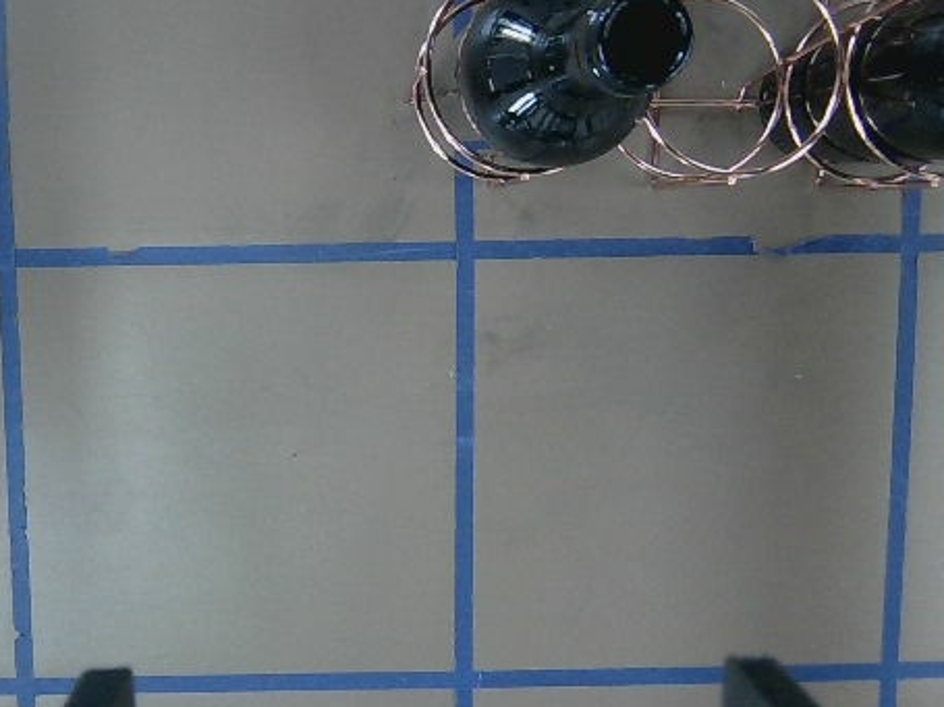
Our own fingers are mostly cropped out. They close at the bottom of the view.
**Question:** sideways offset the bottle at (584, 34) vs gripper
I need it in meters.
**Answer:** 0.051 meters right

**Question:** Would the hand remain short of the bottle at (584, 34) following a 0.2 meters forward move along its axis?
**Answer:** no

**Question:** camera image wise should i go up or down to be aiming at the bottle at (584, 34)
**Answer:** up

